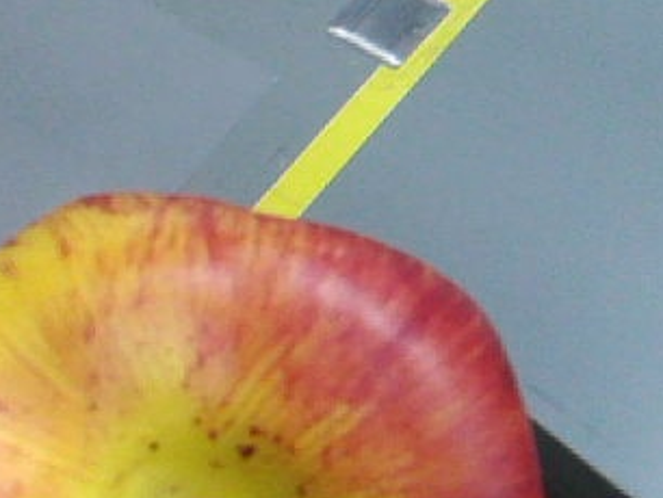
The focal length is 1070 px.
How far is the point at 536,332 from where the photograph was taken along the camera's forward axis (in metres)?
1.192

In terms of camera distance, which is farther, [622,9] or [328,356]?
[622,9]

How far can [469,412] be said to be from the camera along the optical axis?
0.337 feet

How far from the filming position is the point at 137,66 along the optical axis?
142.0 cm

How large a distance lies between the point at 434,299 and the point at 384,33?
4.363 ft

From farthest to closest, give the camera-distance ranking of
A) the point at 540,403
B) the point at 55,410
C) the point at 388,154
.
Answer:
the point at 388,154 > the point at 540,403 > the point at 55,410

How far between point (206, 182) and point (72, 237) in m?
1.230

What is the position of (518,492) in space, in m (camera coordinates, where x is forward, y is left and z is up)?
(0.102, -0.017, -0.022)

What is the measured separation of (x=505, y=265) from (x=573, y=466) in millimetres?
1131

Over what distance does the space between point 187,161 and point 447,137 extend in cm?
32.0

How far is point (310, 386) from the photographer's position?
101 millimetres

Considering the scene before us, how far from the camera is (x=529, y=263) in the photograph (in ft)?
4.038

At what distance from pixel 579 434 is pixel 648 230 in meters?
0.250

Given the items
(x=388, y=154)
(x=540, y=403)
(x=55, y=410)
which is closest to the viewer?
(x=55, y=410)

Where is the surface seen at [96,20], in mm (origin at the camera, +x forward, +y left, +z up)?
(1470, 328, 322)

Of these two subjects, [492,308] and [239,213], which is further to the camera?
[492,308]

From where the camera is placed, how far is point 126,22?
146.2 centimetres

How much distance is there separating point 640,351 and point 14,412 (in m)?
1.134

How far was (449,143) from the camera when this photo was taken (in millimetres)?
1316

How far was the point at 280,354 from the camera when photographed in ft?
0.332

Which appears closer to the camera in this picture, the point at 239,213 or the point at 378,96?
the point at 239,213

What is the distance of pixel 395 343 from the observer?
0.103m

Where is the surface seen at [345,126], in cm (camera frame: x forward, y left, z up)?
(134.0, -1.7, 15.2)
